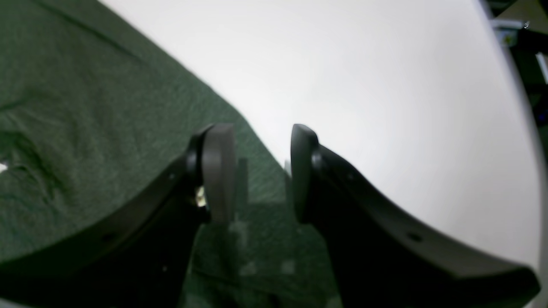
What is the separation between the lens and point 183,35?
0.205 m

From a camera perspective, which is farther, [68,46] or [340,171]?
[68,46]

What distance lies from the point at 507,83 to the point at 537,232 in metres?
0.141

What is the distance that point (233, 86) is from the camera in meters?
0.204

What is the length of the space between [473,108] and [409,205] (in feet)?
0.374

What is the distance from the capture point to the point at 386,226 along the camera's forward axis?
0.192 ft

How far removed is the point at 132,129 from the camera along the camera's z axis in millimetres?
193

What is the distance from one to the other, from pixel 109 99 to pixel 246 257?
0.561ft

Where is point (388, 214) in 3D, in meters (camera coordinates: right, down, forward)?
(0.031, 0.016, 0.063)

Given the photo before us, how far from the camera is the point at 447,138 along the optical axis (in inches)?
8.39

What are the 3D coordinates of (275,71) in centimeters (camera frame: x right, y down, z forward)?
(0.3, -7.4, 20.9)

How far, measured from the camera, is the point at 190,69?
20.3 cm

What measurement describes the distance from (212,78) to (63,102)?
0.122 metres

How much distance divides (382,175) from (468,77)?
0.131m

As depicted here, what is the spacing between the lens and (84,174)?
18.3cm

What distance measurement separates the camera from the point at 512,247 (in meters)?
0.200

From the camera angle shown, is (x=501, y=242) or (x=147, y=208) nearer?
(x=147, y=208)

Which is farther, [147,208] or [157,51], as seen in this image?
[157,51]

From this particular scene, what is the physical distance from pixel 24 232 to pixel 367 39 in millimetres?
325

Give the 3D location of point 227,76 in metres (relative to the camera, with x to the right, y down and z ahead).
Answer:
(-0.038, -0.068, 0.205)

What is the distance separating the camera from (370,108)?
0.213m
